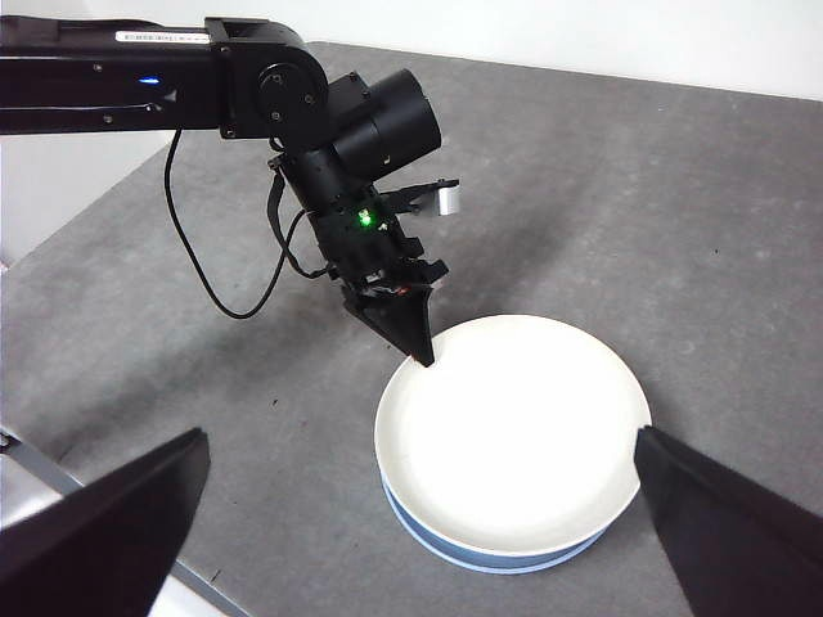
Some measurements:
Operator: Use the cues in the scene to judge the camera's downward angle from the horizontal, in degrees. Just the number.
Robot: 49
